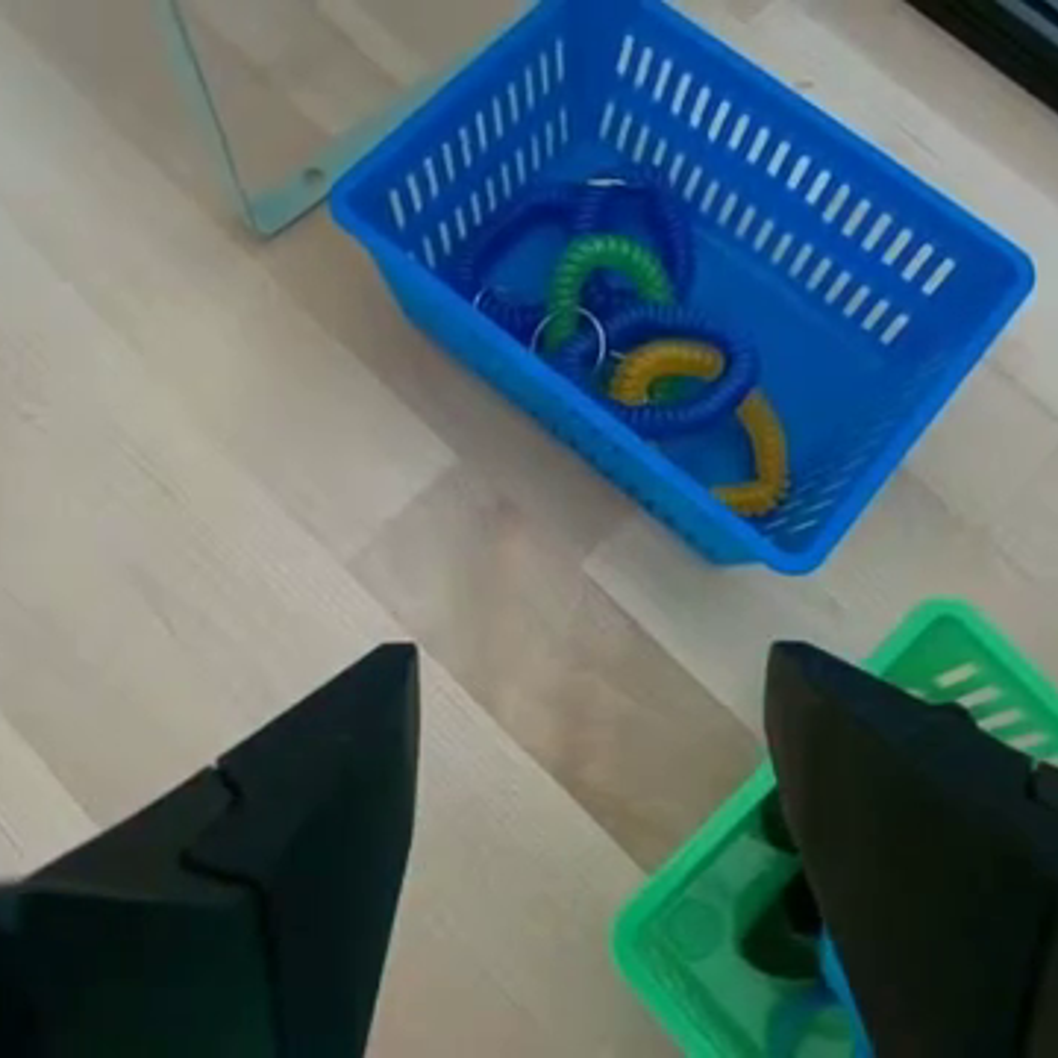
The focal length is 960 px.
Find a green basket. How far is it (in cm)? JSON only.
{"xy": [947, 656], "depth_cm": 22.5}
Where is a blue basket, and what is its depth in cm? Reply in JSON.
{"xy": [856, 277], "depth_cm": 28.3}
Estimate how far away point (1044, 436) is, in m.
0.29
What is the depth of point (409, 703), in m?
0.09
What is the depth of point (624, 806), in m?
0.26
